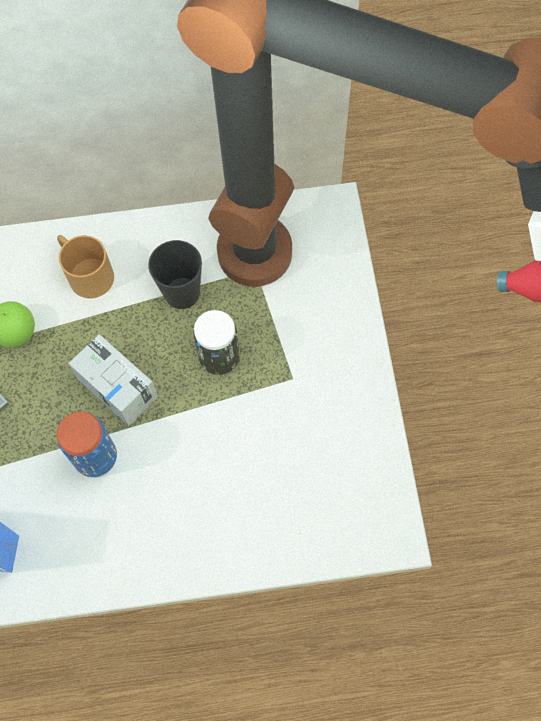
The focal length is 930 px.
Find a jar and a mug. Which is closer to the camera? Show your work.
Jar: pixel (86, 444), depth ≈ 139.0 cm
Mug: pixel (84, 262), depth ≈ 165.1 cm
Depths: 139.0 < 165.1
Closer: jar
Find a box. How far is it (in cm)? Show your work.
Location: (113, 379)
Endpoints: (82, 350), (146, 408)
Span in the image = sqrt((146 - 82)^2 + (408 - 350)^2) = 86 px
Actual span ≈ 14.1 cm
Depth = focal length * actual span / span in the image = 930 * 14.1 / 86 = 152.5 cm
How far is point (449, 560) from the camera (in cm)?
230.4
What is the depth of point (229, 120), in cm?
123.8
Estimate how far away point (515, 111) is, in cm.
107.8
